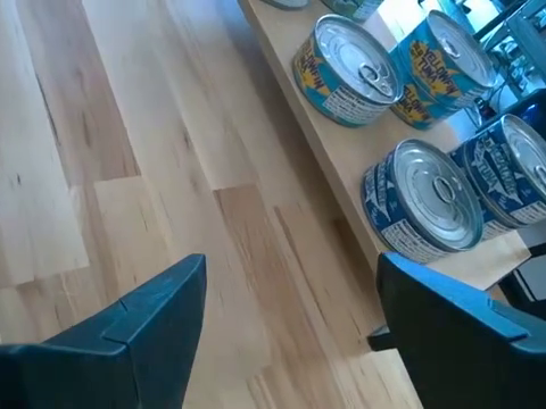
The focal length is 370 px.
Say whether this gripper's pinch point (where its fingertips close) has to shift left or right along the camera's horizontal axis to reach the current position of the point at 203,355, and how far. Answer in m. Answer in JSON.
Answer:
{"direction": "left", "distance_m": 0.047}

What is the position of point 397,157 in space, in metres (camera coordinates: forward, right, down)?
(0.252, 0.084, -0.032)

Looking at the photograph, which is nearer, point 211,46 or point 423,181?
point 423,181

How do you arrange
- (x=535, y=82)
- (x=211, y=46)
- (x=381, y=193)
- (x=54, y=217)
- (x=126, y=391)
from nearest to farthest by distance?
(x=126, y=391) → (x=54, y=217) → (x=381, y=193) → (x=211, y=46) → (x=535, y=82)

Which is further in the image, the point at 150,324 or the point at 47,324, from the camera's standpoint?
the point at 47,324

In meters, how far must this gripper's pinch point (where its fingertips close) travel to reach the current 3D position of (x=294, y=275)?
0.156

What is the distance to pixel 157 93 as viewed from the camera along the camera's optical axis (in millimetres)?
270

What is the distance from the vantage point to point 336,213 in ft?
1.025

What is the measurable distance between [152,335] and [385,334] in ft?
0.739

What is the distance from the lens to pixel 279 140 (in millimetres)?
316

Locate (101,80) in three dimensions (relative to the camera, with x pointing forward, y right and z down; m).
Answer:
(0.251, -0.118, -0.086)

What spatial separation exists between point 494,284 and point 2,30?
0.408 metres

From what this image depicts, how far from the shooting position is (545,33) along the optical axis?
2.786 metres

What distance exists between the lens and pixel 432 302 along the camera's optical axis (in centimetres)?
7.8

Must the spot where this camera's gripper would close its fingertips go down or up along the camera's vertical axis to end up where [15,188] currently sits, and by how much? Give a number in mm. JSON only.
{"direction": "up", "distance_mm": 28}

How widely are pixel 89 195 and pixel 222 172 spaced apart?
0.093 meters

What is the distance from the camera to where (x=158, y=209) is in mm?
231

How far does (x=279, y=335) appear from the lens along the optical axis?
9.27 inches

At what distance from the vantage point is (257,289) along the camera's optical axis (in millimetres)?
242

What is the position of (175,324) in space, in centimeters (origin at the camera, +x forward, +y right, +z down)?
(7.7, -2.0, 2.5)

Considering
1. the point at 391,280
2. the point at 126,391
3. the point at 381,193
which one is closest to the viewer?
the point at 126,391

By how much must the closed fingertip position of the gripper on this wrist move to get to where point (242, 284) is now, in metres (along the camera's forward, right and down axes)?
(0.128, -0.027, 0.033)

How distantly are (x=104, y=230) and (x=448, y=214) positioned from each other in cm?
22.0

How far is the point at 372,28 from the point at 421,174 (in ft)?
0.731

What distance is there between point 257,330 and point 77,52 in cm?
22.2

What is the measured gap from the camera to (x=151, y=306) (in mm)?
70

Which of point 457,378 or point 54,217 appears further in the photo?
point 54,217
